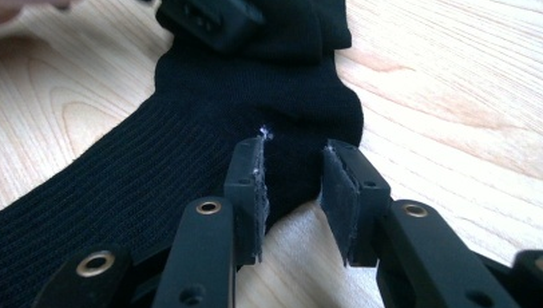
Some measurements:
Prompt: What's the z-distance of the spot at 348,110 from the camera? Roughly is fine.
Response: 11 cm

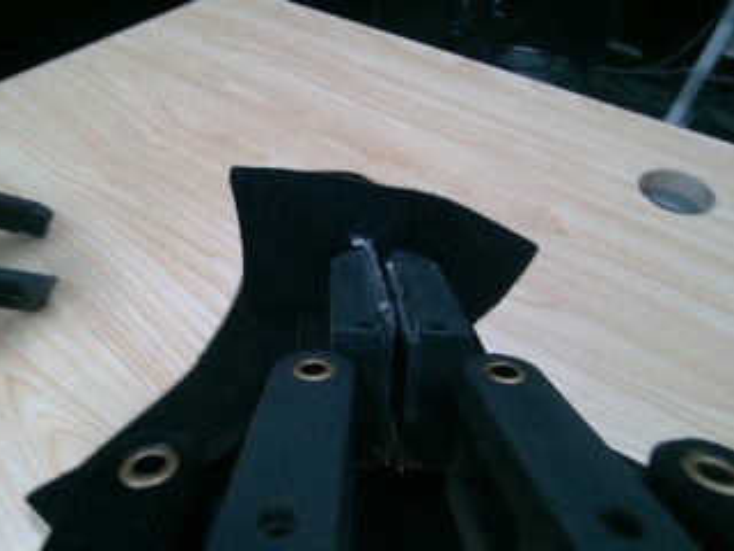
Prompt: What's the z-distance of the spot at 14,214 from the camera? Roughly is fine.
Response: 30 cm

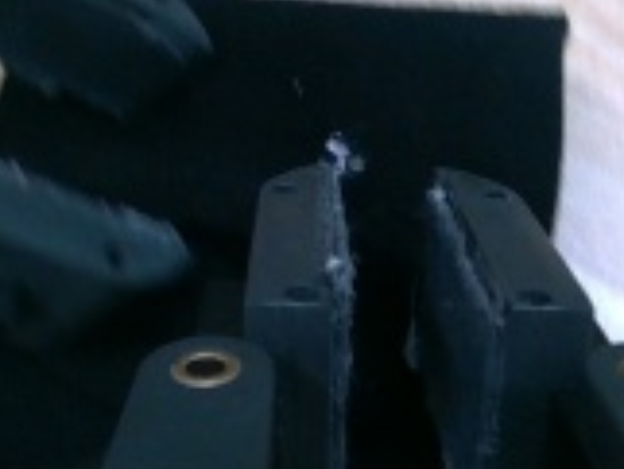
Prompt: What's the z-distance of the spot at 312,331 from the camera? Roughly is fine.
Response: 8 cm

